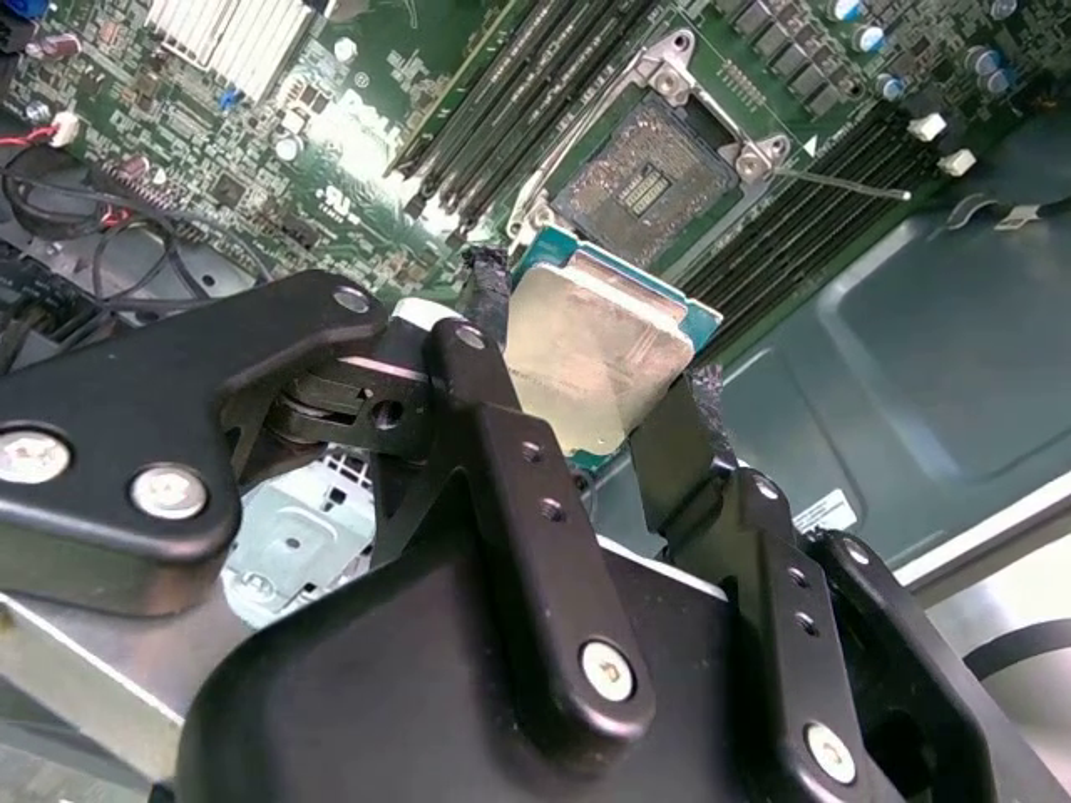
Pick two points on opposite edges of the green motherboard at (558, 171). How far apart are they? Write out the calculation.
Real span ≈ 33.5 cm
Endpoints: (111, 171), (963, 171)
Span in the image = 963 - 111 = 852 px
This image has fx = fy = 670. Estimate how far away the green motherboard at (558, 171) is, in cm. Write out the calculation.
Depth = focal length · real span / span in the image = 670 · 33.5 / 852 = 26.3 cm
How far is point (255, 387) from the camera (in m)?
0.082
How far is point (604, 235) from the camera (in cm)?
28.0
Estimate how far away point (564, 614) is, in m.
0.065
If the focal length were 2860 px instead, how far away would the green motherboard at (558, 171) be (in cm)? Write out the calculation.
Depth = focal length · real span / span in the image = 2860 · 33.5 / 852 = 112.5 cm
